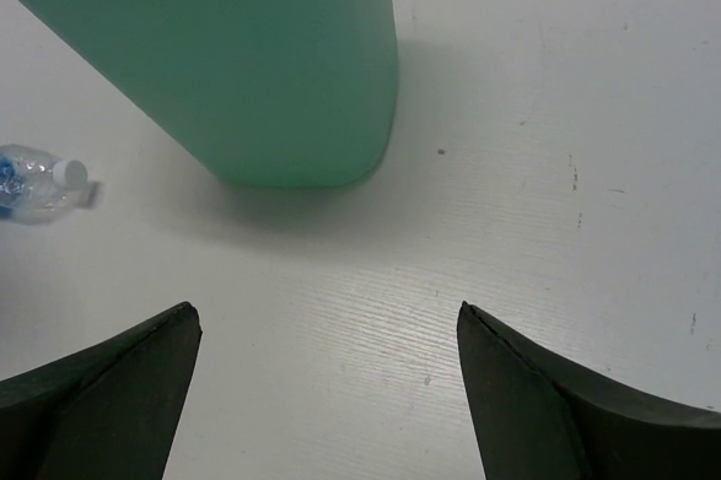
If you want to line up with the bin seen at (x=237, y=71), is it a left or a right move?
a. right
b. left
b
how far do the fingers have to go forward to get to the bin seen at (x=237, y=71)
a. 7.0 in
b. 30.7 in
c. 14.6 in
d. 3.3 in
a
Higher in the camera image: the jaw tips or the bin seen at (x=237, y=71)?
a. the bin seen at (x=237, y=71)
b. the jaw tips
a
